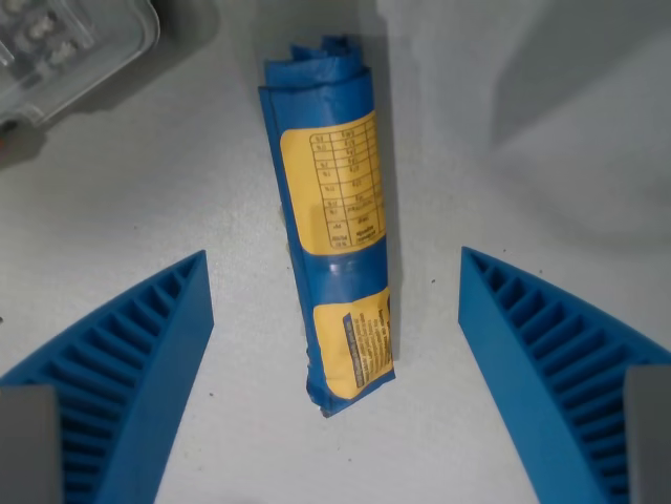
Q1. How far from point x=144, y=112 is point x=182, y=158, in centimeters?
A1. 2.2 cm.

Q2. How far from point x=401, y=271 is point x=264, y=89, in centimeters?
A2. 9.8 cm.

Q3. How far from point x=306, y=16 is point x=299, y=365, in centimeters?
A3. 15.2 cm.

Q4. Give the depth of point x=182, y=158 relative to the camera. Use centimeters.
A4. 24.9 cm.

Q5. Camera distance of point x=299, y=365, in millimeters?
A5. 294 mm.

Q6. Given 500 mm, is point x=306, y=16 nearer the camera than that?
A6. Yes.

